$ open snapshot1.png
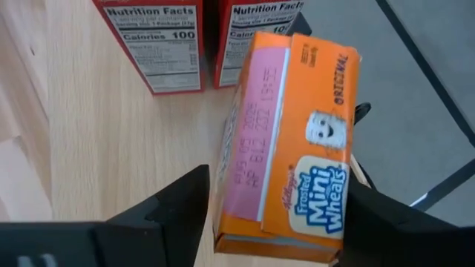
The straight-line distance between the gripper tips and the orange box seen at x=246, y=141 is 0.04 m.
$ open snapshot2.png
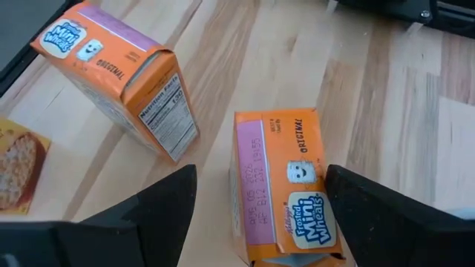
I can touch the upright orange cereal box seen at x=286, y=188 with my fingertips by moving 0.01 m right, 0.00 m down and 0.00 m back.
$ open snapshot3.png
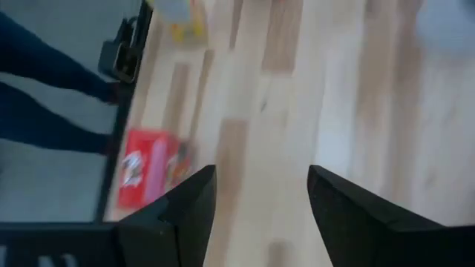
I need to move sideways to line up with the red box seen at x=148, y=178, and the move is 0.09 m left.
